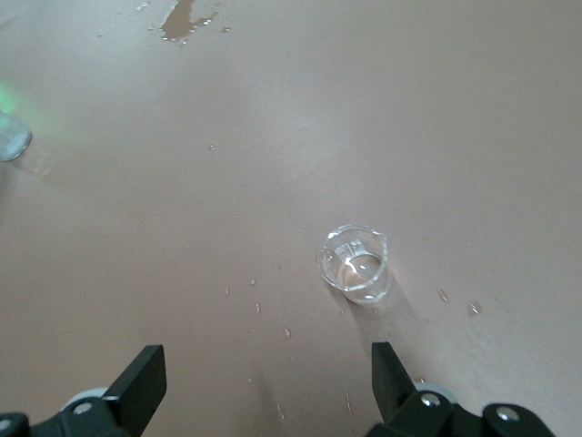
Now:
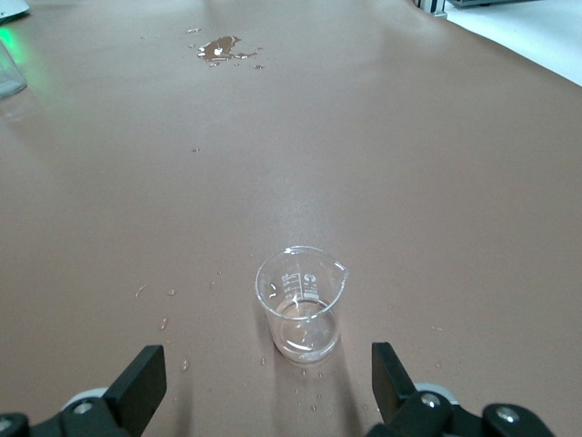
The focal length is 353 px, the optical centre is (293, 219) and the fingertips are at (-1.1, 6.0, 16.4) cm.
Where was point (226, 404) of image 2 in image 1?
[328, 350]
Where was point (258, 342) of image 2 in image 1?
[333, 299]
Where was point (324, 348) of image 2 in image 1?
[384, 290]
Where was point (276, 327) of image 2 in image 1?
[343, 288]
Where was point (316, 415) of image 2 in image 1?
[395, 338]
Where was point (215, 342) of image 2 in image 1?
[301, 310]
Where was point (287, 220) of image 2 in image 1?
[318, 189]
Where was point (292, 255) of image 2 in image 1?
[337, 235]
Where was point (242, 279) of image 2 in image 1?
[301, 253]
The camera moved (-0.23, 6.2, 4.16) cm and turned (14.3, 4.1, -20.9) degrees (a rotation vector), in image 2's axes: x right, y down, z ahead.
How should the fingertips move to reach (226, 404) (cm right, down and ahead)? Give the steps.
Match in image 1: (328, 350)
Lens distortion: small
Corrected for the turn = (328, 350) rotated by (-14.3, -4.1, 20.9) degrees = (233, 461)
Parallax in y = 461 - 404 = 57 px
Pixels from centre = 461 - 219 = 242 px
Depth = (focal length × move down - pixels from centre × move ahead) / parallax = (353 × 6.2 - 242 × 4.16) / 57 = (2188.6 - 1006.72) / 57 = 1181.88 / 57 = 20.7 cm
Right of the camera = (x - centre x) × depth / focal length = (226 - 293) × 20.7 / 353 = -3.9 cm
Down from the camera = (y - centre y) × depth / focal length = (404 - 219) × 20.7 / 353 = 10.8 cm
Offset = (right, down, depth) - fingertips = (-3.9, 10.8, 20.7) - (-1.1, 6.0, 16.4) = (-2.8, 4.8, 4.3) cm
Between the fingers? no
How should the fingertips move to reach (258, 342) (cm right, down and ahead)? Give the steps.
Match in image 1: (333, 299)
Lens distortion: small
Corrected for the turn = (333, 299) rotated by (-14.3, -4.1, 20.9) degrees = (260, 403)
Parallax in y = 403 - 342 = 61 px
Pixels from centre = 403 - 219 = 184 px
Depth = (focal length × move down - pixels from centre × move ahead) / parallax = (353 × 6.2 - 184 × 4.16) / 61 = (2188.6 - 765.44) / 61 = 1423.16 / 61 = 23.3 cm
Right of the camera = (x - centre x) × depth / focal length = (258 - 293) × 23.3 / 353 = -2.3 cm
Down from the camera = (y - centre y) × depth / focal length = (342 - 219) × 23.3 / 353 = 8.1 cm
Offset = (right, down, depth) - fingertips = (-2.3, 8.1, 23.3) - (-1.1, 6.0, 16.4) = (-1.2, 2.1, 6.9) cm
Between the fingers? no
